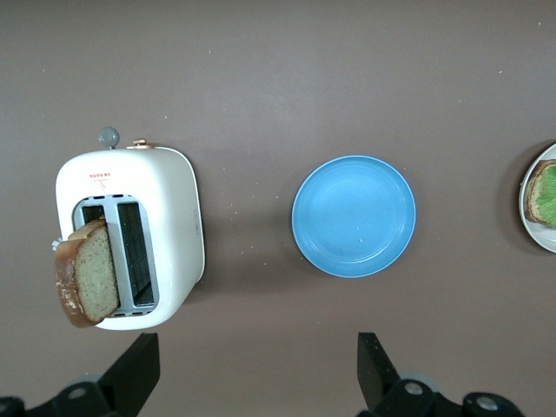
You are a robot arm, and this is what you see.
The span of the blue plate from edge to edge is 19.8 centimetres.
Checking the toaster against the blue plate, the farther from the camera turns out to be the blue plate.
